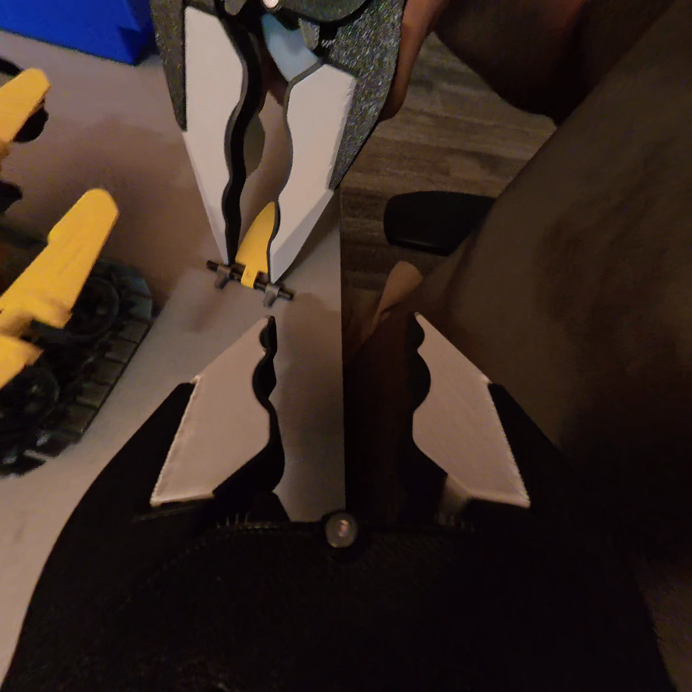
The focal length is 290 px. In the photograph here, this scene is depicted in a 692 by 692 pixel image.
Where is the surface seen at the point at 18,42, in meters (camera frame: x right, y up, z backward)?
(-0.247, 0.228, -0.219)

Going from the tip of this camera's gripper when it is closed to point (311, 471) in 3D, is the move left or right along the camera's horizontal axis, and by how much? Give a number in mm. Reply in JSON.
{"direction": "left", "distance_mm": 18}

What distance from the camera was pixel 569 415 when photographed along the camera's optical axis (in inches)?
4.92

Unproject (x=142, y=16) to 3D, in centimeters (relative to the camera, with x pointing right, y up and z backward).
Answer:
(-14.3, 23.2, -20.4)

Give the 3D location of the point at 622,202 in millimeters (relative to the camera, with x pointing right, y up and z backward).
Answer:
(123, 64, -129)

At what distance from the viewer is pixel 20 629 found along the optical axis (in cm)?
11.4

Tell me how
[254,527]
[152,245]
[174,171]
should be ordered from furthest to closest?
1. [174,171]
2. [152,245]
3. [254,527]

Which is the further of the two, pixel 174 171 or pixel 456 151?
pixel 456 151

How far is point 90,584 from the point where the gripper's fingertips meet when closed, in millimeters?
125

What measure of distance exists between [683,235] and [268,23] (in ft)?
0.607

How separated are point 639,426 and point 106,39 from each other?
397 mm

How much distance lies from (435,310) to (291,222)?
11.1 centimetres

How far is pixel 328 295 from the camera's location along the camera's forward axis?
0.191 meters

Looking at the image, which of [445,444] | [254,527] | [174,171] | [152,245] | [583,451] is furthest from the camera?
[174,171]

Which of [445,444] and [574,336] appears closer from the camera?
[445,444]

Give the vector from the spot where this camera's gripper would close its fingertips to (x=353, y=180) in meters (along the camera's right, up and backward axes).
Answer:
(0.031, 0.691, -1.083)

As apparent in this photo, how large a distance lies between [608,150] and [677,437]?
131mm

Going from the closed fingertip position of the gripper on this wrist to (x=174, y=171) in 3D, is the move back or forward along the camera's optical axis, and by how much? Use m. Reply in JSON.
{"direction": "forward", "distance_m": 0.051}

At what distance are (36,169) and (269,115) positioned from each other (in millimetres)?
164

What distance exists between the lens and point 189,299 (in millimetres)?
174

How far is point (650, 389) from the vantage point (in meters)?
0.105

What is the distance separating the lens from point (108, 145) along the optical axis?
0.201m

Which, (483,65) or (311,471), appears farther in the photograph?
(483,65)

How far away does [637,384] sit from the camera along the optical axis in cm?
10.9

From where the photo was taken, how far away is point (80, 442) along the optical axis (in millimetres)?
140

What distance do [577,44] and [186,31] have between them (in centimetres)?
23.6

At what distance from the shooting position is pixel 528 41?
19.0cm
